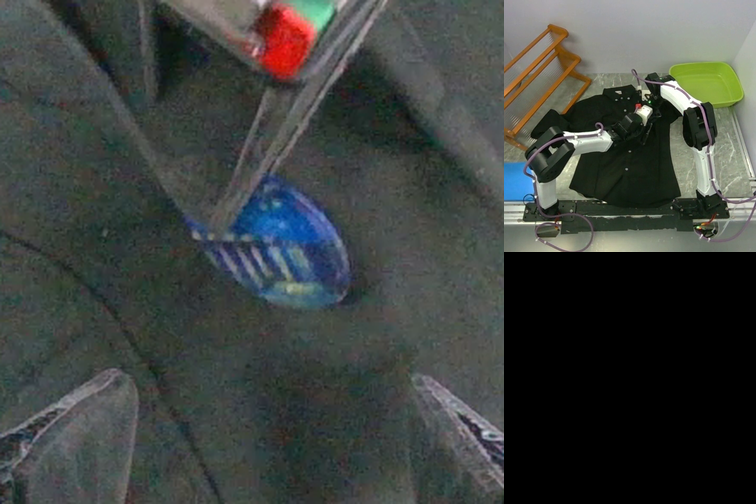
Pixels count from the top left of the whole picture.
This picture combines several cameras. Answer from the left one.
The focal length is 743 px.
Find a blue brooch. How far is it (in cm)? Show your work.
Position in the image: (277, 247)
Edge pixels: (242, 285), (314, 204)
Apparent span = sqrt((314 - 242)^2 + (285 - 204)^2) = 108 px
Real span: about 2.7 cm
Distance from the camera = focal length * real span / apparent span = 743 * 2.7 / 108 = 18.6 cm
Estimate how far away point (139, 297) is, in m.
0.200
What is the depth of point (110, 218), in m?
0.202
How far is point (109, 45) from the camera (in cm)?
12.9
